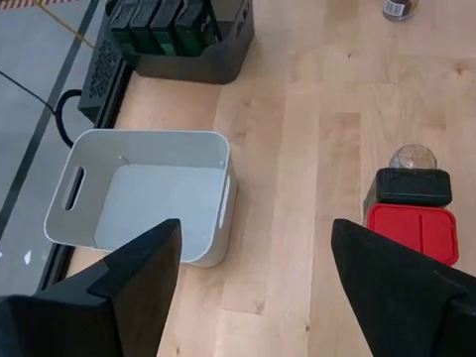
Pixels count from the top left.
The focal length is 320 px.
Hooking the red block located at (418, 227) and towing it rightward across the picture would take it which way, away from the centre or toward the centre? away from the centre
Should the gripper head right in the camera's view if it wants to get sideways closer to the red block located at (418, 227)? yes
